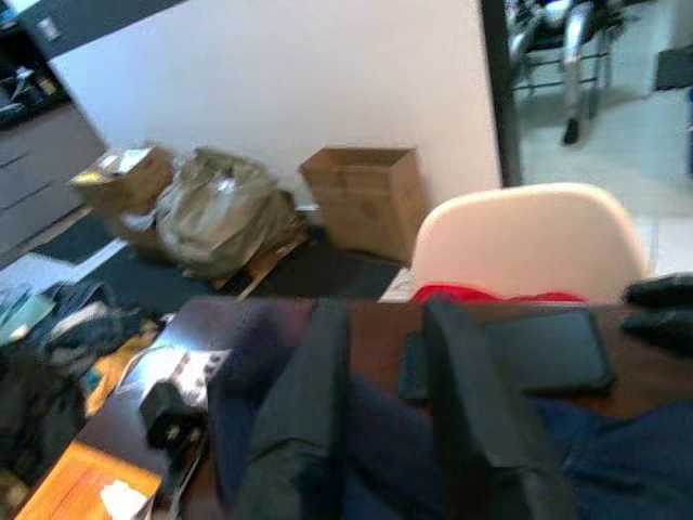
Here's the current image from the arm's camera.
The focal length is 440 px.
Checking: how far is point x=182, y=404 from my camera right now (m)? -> 0.387m from the camera.
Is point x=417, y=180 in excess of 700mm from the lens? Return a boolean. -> True
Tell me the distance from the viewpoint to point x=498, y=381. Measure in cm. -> 7.6cm or so.
